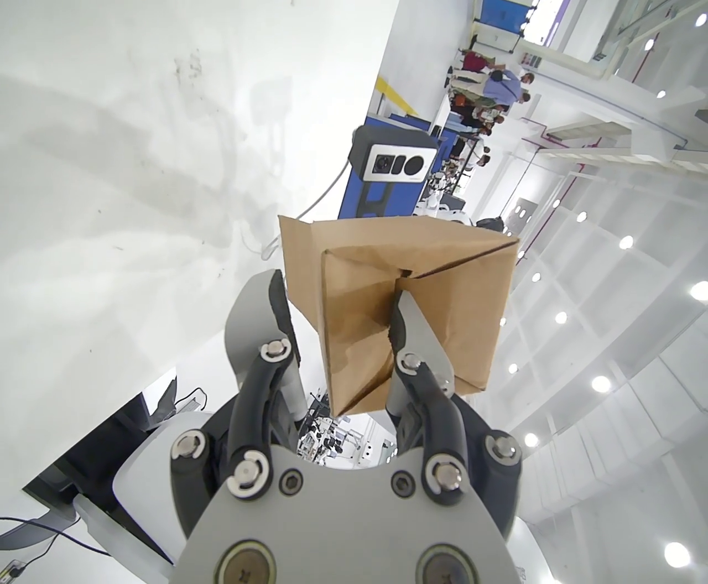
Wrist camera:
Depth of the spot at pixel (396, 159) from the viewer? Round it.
21 centimeters
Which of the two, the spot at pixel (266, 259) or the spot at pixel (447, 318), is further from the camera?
the spot at pixel (266, 259)
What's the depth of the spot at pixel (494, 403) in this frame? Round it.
558 centimeters
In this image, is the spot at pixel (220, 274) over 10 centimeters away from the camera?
yep
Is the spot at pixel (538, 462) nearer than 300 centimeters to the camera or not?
nope
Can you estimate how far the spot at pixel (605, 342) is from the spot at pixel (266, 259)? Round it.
559 centimeters
